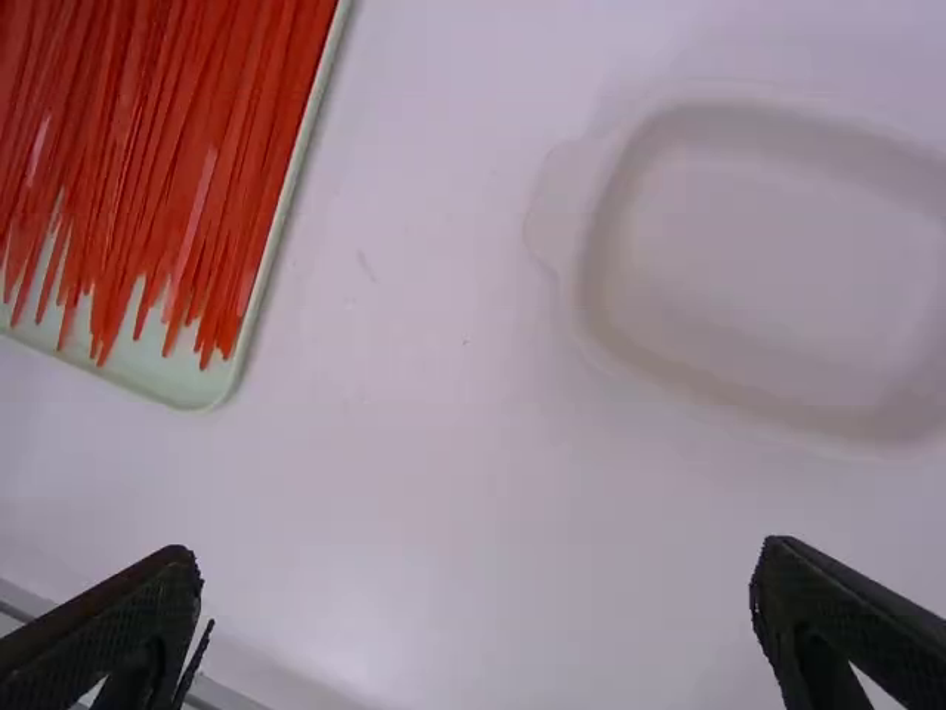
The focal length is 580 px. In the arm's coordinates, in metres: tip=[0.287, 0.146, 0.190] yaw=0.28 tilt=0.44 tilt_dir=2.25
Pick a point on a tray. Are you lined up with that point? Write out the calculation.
Tray: at (178, 388)
Where the gripper would land: (555, 404)
Error right in the picture ≈ -0.229 m
Error up in the picture ≈ 0.008 m
Picture right, in the arm's axes = (cos(yaw), sin(yaw)) = (cos(0.28), sin(0.28)) = (0.961, 0.276)
Picture up, in the arm's axes = (-sin(yaw), cos(yaw)) = (-0.276, 0.961)
Move = error right × picture right + error up × picture up = -0.229 × (0.961, 0.276) + 0.008 × (-0.276, 0.961) = (-0.222, -0.056) m
New position = tip + move = (0.287, 0.146) + (-0.222, -0.056) = (0.065, 0.090) m
Distance to move = √((-0.222)² + (-0.056)²) = 0.229 m
Lined up (within 0.02 m)? 0.229 ≥ 0.02, so no
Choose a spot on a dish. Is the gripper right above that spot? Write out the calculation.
Dish: at (769, 252)
Where the gripper would land: (555, 404)
Error right in the picture ≈ 0.107 m
Error up in the picture ≈ 0.078 m
Picture right, in the arm's axes = (cos(yaw), sin(yaw)) = (cos(0.28), sin(0.28)) = (0.961, 0.276)
Picture up, in the arm's axes = (-sin(yaw), cos(yaw)) = (-0.276, 0.961)
Move = error right × picture right + error up × picture up = 0.107 × (0.961, 0.276) + 0.078 × (-0.276, 0.961) = (0.081, 0.104) m
New position = tip + move = (0.287, 0.146) + (0.081, 0.104) = (0.368, 0.250) m
Distance to move = √(0.081² + 0.104²) = 0.132 m
Lined up (within 0.02 m)? 0.132 ≥ 0.02, so no
